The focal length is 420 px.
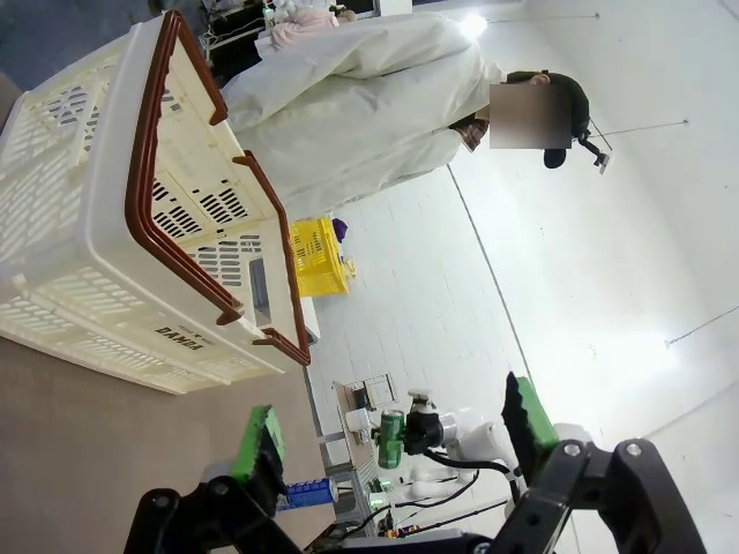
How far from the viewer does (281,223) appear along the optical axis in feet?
2.046

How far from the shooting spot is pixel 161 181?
492mm

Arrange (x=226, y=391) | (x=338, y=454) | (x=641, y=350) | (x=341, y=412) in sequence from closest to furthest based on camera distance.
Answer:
(x=226, y=391) < (x=341, y=412) < (x=338, y=454) < (x=641, y=350)

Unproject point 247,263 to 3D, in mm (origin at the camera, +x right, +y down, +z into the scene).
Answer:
(-183, -29, 604)

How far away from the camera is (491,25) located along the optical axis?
5303 millimetres

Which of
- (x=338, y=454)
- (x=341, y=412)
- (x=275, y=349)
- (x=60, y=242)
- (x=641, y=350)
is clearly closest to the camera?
(x=60, y=242)

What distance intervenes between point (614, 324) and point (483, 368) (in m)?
1.616

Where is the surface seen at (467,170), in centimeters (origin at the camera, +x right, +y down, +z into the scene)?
(120.2, -141.4, 500.0)

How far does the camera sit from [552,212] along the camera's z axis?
464.3 cm

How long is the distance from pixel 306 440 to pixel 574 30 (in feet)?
20.676

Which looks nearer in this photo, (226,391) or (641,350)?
(226,391)

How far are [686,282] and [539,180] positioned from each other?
2.270m

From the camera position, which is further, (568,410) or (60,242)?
(568,410)

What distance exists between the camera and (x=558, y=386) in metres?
4.095

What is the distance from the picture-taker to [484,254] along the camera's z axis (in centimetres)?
464.5

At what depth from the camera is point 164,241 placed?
8.89 inches

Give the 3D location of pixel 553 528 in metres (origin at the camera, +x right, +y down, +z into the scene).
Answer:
(0.046, 0.062, 0.086)

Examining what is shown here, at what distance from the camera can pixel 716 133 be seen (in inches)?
131.62

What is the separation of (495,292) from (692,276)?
2601 mm

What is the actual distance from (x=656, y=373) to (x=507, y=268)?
2174 mm

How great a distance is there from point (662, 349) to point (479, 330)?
222.6 cm

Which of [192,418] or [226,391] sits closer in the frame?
[192,418]

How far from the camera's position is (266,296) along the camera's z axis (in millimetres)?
582
